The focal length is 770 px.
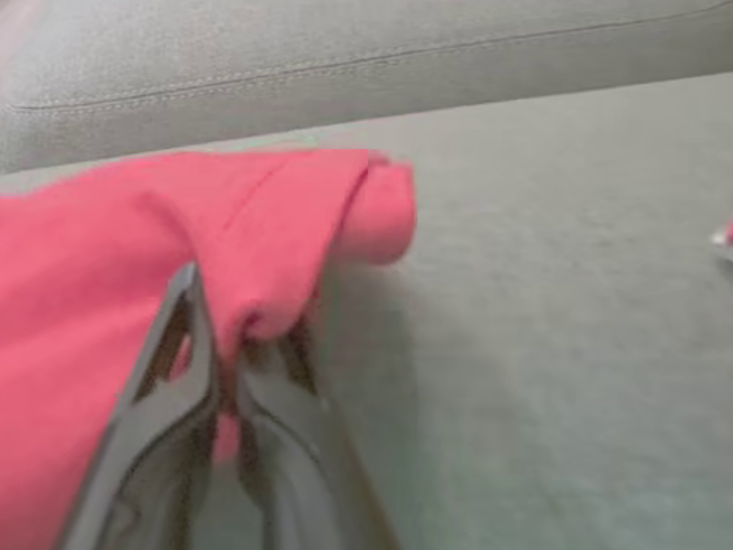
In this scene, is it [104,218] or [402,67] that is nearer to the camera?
[104,218]

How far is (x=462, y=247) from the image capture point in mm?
258

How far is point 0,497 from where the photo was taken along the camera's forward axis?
0.450 feet

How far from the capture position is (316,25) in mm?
501

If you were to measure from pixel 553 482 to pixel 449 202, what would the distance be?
0.385 feet

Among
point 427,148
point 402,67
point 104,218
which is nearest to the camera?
point 104,218

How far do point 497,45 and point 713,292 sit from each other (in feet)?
0.969

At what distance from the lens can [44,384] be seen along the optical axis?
0.490 feet

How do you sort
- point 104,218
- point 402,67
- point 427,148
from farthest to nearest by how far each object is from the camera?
point 402,67, point 427,148, point 104,218

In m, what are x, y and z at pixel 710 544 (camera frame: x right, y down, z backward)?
(0.070, 0.055, -0.177)

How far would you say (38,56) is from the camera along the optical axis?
0.528 metres

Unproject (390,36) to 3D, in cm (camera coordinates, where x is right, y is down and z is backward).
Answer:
(1.5, -15.3, -49.4)

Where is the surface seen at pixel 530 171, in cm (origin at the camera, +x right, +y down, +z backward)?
(5.8, -3.8, -29.3)

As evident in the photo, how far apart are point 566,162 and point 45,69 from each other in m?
0.385

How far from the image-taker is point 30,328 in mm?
164

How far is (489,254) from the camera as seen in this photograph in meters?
0.254

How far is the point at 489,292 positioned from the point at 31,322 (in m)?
0.134

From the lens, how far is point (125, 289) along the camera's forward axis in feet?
0.546

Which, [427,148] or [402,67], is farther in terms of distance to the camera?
[402,67]

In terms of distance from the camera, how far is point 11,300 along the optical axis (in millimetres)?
164

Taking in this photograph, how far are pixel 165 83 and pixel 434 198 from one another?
280 millimetres
